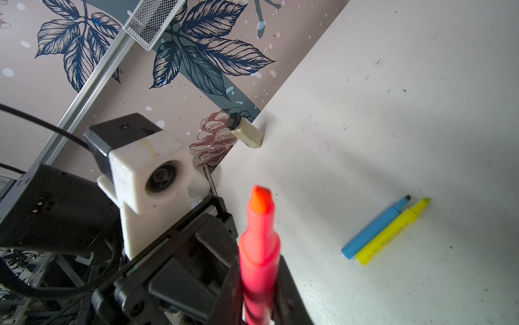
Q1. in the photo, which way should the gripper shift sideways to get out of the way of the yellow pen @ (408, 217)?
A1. Left

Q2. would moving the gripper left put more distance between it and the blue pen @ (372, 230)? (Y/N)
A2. Y

